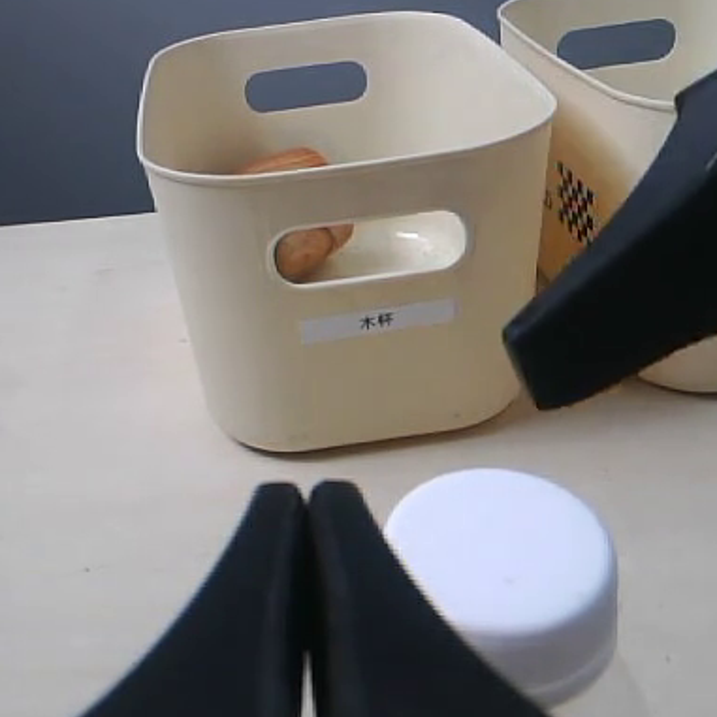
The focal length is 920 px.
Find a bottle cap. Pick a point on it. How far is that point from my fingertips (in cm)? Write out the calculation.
Where the fingertips would meet: pixel (306, 553), depth ≈ 12.0 cm
Bottle cap: pixel (507, 576), depth ≈ 18.3 cm
Forward = object depth - fingertip depth = 18.3 - 12.0 = 6.3 cm
Right of the fingertips ≈ 4.0 cm
Down from the fingertips ≈ 2.1 cm
Total distance = √(forward² + right² + down²) = √(6.3² + 4.0² + 2.1²) = 7.8 cm
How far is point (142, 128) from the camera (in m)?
0.445
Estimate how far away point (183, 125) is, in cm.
55.7
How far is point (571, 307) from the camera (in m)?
0.201
